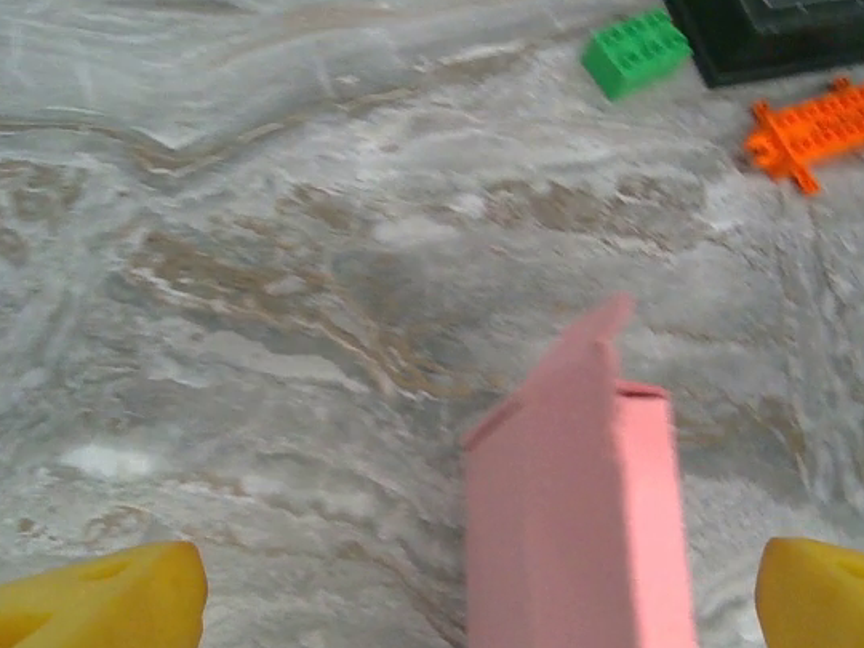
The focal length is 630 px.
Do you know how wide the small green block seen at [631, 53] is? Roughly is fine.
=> approx. 35 mm
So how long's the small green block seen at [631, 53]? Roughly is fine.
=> approx. 50 mm
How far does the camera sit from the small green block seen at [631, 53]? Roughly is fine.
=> approx. 325 mm
